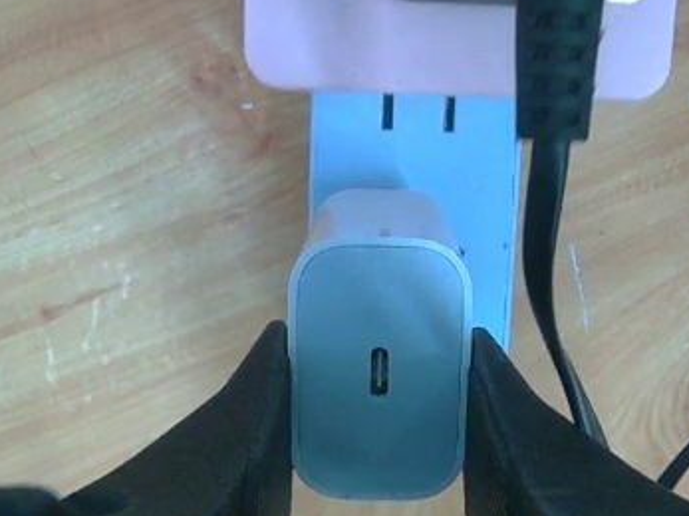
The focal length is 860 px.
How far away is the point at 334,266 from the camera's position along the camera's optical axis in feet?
0.410

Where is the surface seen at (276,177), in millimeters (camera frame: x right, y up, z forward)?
(-16, 19, 204)

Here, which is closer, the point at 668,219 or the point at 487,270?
the point at 487,270

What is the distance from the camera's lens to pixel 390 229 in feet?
0.419

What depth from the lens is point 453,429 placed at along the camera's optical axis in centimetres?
12.9

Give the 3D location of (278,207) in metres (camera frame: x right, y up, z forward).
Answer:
(-0.015, 0.012, 0.206)

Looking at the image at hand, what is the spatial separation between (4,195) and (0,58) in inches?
1.25

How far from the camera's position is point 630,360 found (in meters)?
0.215

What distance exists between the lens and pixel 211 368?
0.705 feet

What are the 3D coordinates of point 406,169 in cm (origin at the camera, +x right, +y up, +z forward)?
(1.3, 1.8, 17.7)

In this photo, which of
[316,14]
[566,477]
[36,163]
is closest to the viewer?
[566,477]

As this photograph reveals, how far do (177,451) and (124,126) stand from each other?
0.415 feet

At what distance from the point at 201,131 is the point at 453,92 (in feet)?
0.324

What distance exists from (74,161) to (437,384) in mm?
116

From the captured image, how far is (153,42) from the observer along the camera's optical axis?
7.78 inches

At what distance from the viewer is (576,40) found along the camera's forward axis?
0.234 ft

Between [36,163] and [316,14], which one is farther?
[36,163]

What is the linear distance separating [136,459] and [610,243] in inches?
5.87

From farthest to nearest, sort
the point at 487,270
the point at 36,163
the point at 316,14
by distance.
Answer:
the point at 36,163 → the point at 487,270 → the point at 316,14

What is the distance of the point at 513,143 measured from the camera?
0.175 m

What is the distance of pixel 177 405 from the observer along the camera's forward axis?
0.217m

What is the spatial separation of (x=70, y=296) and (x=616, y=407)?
5.47 inches

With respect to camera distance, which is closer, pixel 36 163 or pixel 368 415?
pixel 368 415
